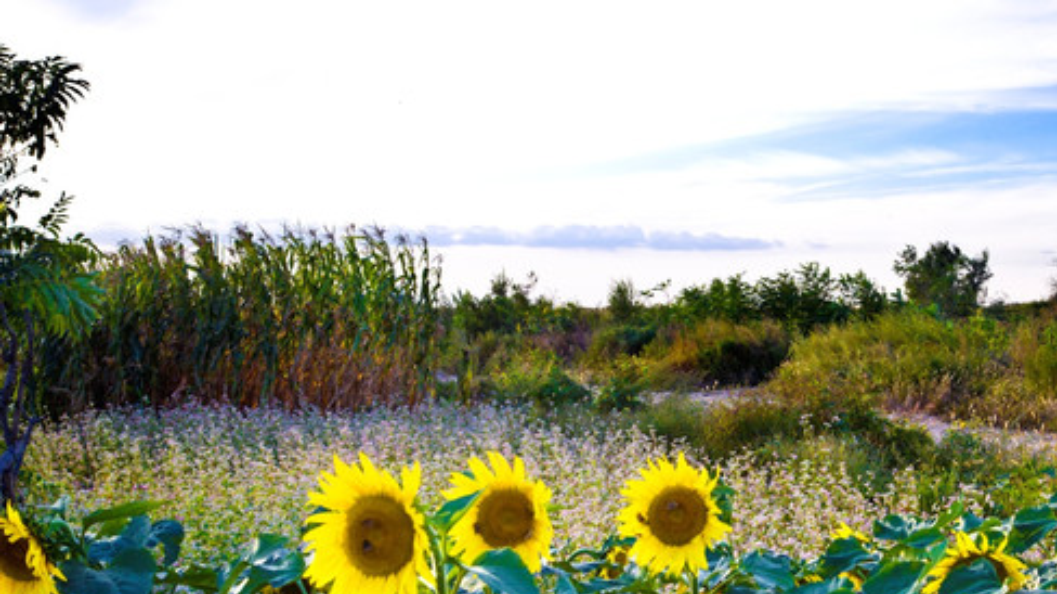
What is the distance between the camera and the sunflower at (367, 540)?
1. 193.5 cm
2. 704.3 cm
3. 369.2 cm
1
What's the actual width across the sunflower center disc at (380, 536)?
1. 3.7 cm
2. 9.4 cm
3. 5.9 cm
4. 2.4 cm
2
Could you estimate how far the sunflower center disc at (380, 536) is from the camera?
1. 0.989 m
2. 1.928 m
2
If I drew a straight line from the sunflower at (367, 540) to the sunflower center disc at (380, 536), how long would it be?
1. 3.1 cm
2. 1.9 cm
2
